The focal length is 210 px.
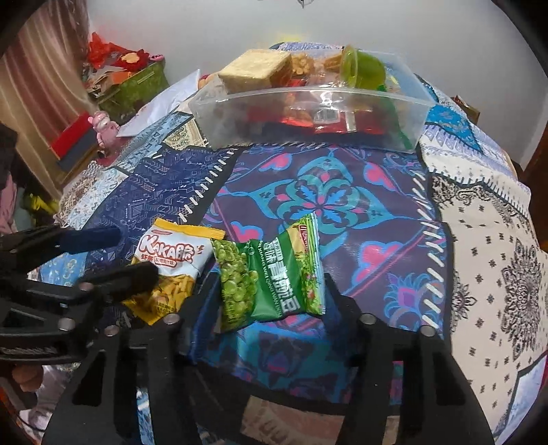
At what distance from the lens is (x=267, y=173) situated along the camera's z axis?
0.194 meters

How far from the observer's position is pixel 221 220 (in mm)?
171

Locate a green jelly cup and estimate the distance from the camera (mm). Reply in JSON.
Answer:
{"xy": [363, 70], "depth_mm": 142}

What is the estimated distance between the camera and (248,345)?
10.6 cm

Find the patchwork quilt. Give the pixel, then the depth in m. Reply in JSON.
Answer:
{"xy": [322, 199], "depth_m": 0.165}

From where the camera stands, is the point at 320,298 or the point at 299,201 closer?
the point at 320,298

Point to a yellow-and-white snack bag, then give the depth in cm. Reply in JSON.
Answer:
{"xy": [171, 264], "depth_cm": 13.0}

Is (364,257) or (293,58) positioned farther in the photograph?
(293,58)

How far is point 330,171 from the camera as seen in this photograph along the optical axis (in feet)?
0.592

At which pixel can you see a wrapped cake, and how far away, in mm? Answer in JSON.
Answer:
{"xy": [255, 70], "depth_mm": 169}

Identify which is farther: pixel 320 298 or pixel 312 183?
pixel 312 183

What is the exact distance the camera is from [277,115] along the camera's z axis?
0.646 feet

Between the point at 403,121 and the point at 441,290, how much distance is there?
0.157m

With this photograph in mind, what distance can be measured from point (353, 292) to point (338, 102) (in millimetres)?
163

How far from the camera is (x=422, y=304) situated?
99mm

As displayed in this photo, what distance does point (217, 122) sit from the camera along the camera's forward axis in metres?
0.217

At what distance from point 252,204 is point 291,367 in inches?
4.92

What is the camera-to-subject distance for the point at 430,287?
0.332ft

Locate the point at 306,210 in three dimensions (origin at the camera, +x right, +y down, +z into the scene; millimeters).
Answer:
(30, -13, 162)

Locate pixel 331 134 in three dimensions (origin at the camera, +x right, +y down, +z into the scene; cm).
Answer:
(6.7, -9.9, 20.3)

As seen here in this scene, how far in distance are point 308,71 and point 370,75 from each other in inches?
3.99

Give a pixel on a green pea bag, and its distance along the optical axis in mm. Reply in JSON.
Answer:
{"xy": [271, 274], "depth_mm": 111}
